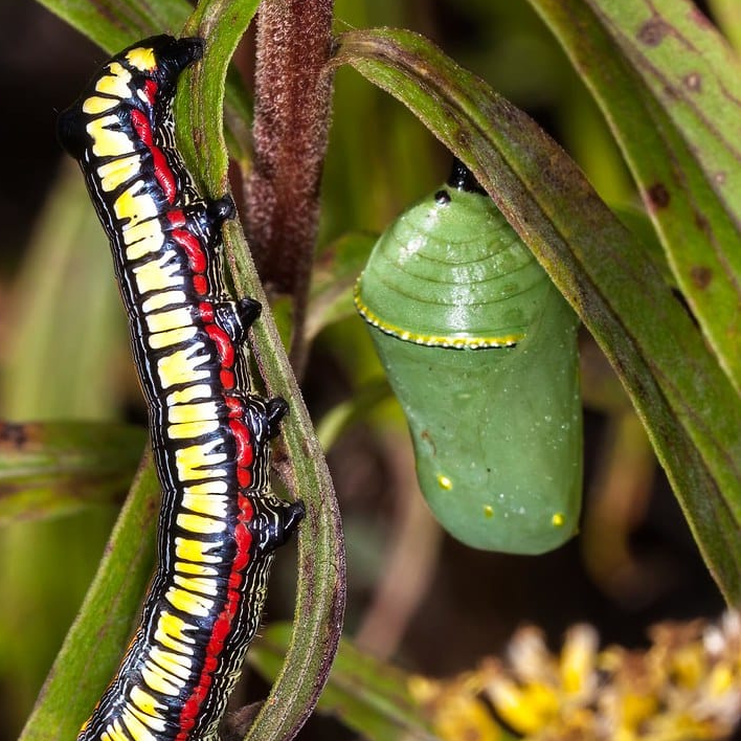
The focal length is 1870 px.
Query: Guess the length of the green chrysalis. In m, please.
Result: Around 0.024 meters
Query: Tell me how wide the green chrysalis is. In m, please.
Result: Around 0.012 meters
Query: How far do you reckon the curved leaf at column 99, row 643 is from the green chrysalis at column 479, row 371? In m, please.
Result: Around 0.031 meters
